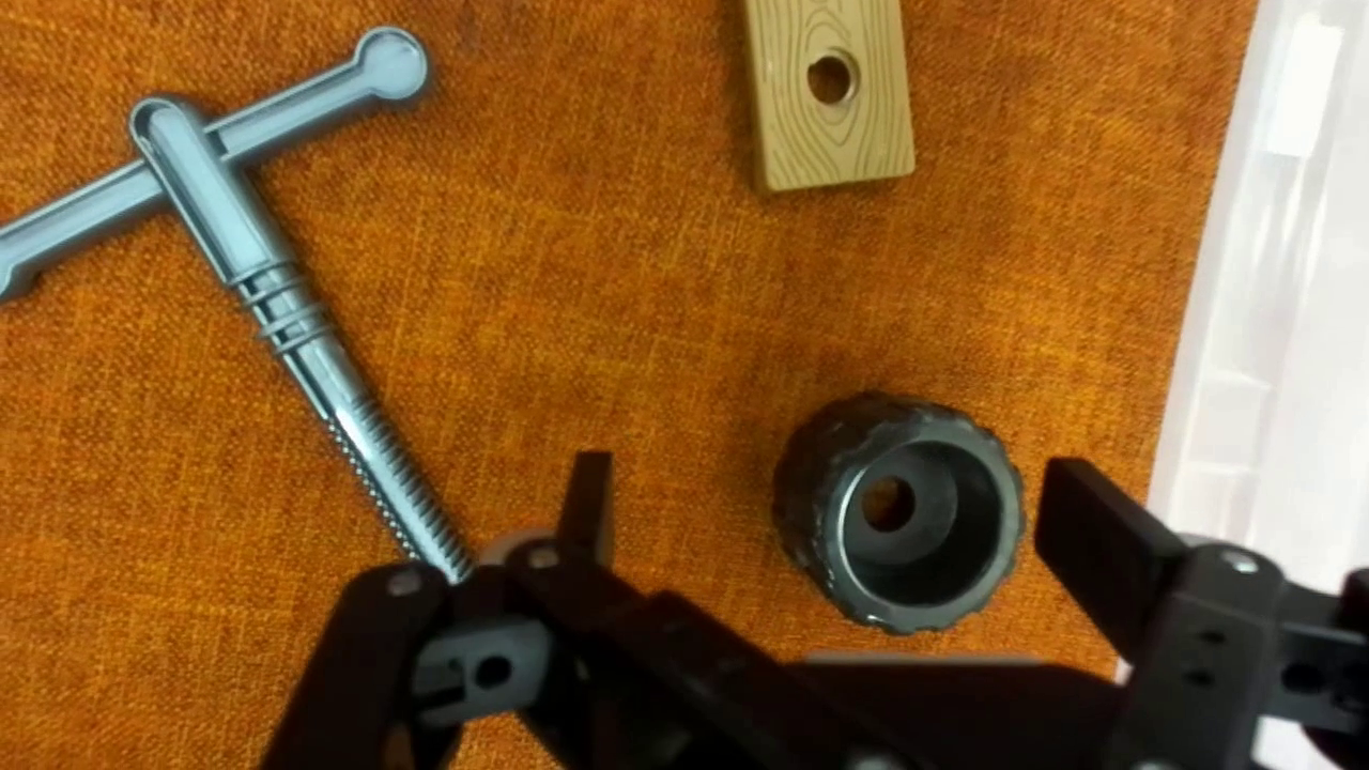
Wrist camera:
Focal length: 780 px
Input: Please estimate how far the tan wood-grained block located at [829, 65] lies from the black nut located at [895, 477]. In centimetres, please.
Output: 10.4 cm.
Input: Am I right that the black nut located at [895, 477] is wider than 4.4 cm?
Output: Yes.
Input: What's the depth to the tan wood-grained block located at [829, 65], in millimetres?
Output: 190 mm.
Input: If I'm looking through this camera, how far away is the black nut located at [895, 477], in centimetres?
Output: 20.3 cm.
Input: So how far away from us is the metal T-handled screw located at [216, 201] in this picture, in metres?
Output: 0.160 m.
